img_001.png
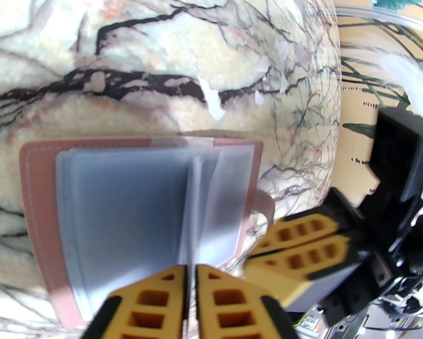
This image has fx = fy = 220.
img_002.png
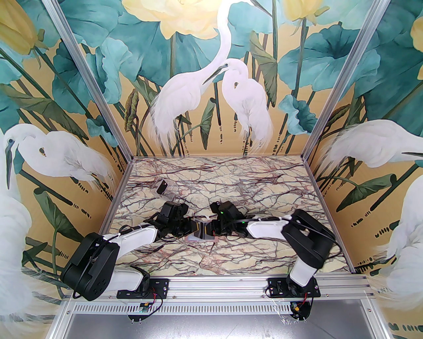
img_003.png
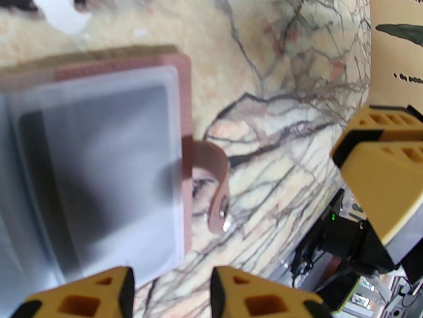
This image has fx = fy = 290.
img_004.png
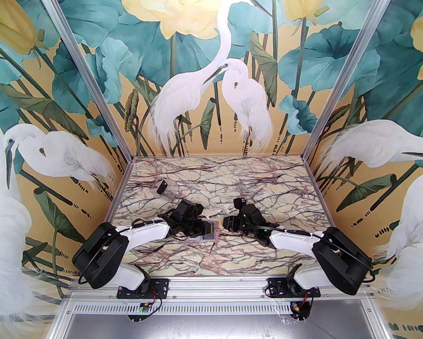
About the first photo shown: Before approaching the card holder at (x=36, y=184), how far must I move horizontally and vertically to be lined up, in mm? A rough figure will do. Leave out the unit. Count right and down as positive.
-52, -46
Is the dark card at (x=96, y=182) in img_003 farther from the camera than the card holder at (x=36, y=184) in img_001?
Yes.
